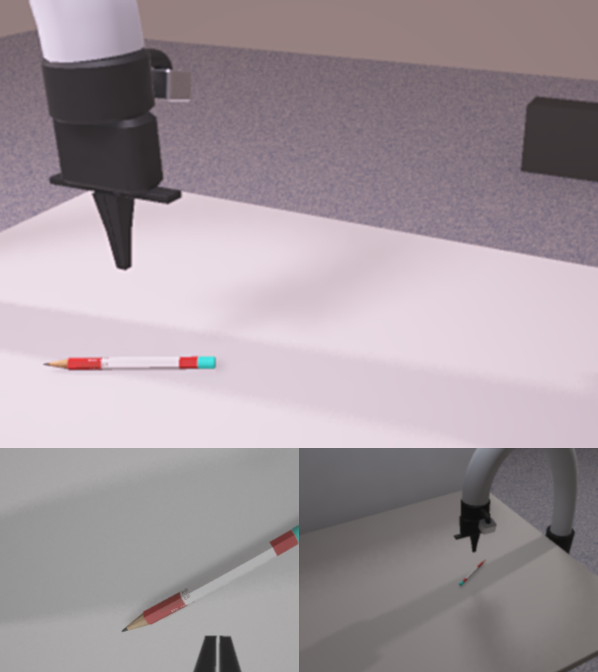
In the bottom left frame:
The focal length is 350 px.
Operator: Tell me the distance between the pencil at (x=226, y=574) and the point at (x=217, y=597). Give it in cm. Return JSON.
Robot: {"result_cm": 2.0}
Operator: Does the pencil at (x=226, y=574) fall at a range of less than 10 cm from the camera? Return JSON.
Robot: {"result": false}
Operator: What is the distance between the camera and the point at (x=279, y=556) in cm? Return JSON.
Robot: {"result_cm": 19.3}
Operator: Camera-to-point at (x=97, y=634) range in cm? Return JSON.
Robot: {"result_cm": 22.6}
Operator: Given 10 cm, is the point at (x=217, y=597) nearer the camera than that? Return JSON.
Robot: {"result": false}
Operator: How far does the camera sit from the point at (x=156, y=580) in cm? Return JSON.
Robot: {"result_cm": 20.9}
Operator: How far is the point at (x=156, y=580) located from the point at (x=97, y=634) in cm? Return JSON.
Robot: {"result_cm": 5.7}
Operator: What distance is the point at (x=34, y=543) from the camera at in cm? Return JSON.
Robot: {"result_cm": 21.5}
